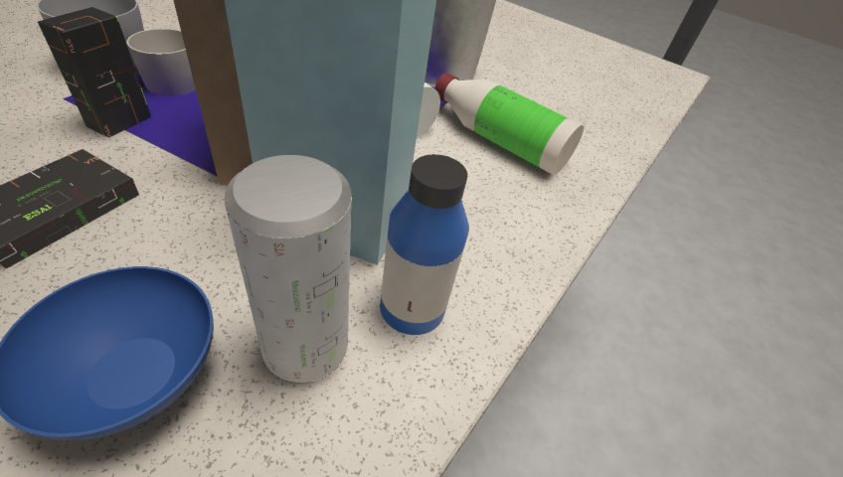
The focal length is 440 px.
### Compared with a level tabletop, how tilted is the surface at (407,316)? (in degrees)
about 90 degrees

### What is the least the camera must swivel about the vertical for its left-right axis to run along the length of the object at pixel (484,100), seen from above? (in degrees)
about 40 degrees

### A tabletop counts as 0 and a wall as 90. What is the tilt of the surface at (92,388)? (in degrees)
about 1 degree

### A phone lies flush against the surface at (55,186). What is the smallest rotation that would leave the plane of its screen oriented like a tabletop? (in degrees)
about 0 degrees

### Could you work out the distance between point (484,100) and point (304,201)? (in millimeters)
about 315 mm

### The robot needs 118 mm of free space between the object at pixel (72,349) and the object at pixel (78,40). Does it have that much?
yes

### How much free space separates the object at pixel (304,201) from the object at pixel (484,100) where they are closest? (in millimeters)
about 257 mm

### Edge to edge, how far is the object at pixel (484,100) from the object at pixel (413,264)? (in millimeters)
about 186 mm

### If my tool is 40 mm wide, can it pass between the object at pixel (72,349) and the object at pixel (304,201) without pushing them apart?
no

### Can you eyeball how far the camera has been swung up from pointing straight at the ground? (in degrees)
about 45 degrees

